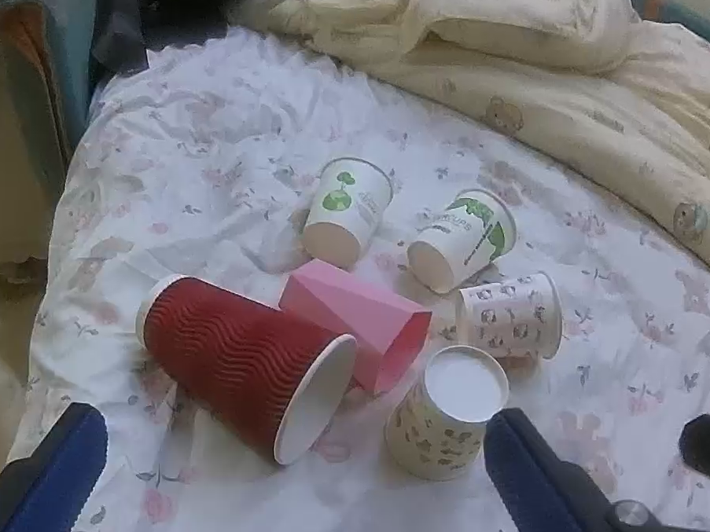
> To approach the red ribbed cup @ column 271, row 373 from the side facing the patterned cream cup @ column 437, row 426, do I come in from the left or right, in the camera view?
Right.
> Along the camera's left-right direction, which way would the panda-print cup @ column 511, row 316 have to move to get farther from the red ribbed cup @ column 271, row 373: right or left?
Right.
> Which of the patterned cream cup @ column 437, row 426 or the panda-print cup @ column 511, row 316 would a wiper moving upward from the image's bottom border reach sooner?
The patterned cream cup.
